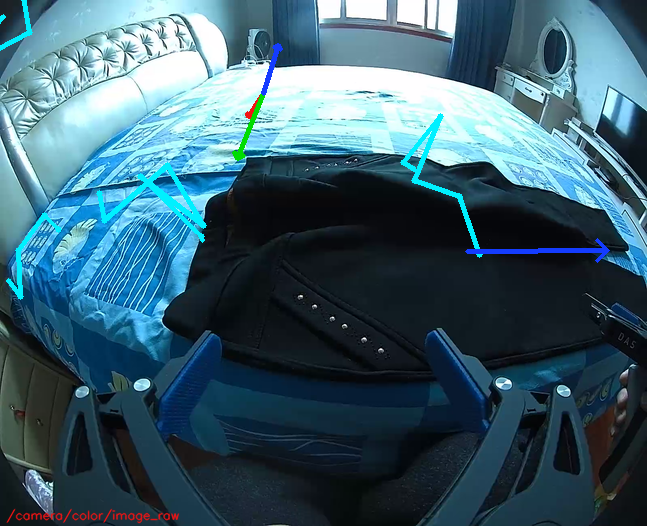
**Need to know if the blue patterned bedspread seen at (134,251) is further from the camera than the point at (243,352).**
yes

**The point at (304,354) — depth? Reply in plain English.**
Around 7.0 inches.

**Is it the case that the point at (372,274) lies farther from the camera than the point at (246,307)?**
yes

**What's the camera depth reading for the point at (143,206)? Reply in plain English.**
Its depth is about 13.1 inches.

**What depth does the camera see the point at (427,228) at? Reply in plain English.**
Maybe 10.1 inches.

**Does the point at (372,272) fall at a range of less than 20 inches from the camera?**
yes

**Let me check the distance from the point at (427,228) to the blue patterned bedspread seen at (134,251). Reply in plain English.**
I get 14.6 inches.

